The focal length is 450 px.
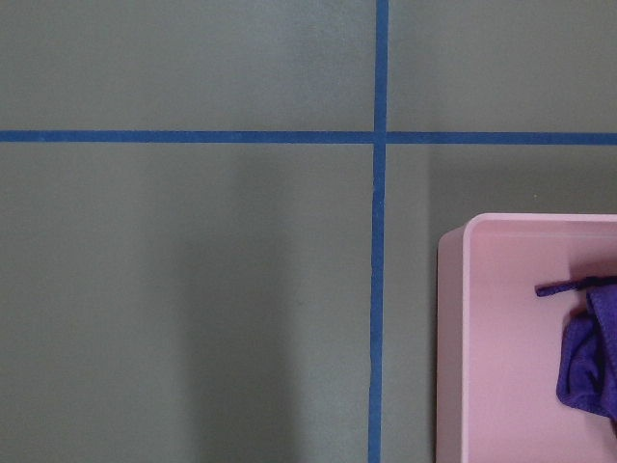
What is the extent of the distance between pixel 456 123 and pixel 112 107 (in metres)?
0.292

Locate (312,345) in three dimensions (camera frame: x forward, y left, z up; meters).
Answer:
(0.371, -0.003, -0.096)

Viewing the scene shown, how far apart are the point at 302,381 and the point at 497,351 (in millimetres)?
161

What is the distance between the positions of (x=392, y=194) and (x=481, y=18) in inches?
6.41

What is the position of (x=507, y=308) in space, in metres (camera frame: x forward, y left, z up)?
(0.360, -0.160, -0.063)

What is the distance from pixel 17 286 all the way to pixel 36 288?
0.055ft

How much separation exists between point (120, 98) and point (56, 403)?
0.267m

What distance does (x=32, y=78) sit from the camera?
38.7 cm

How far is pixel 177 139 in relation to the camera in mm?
380

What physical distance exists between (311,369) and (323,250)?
0.100 m

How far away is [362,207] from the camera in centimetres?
37.1

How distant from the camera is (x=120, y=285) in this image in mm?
380

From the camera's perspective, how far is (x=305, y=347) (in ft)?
1.220

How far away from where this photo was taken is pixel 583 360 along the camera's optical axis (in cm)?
34.2

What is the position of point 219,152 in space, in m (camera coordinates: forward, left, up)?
(0.378, 0.077, 0.066)

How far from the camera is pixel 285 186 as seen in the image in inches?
14.76

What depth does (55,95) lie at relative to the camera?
1.267ft

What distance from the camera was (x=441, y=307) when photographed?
1.134ft
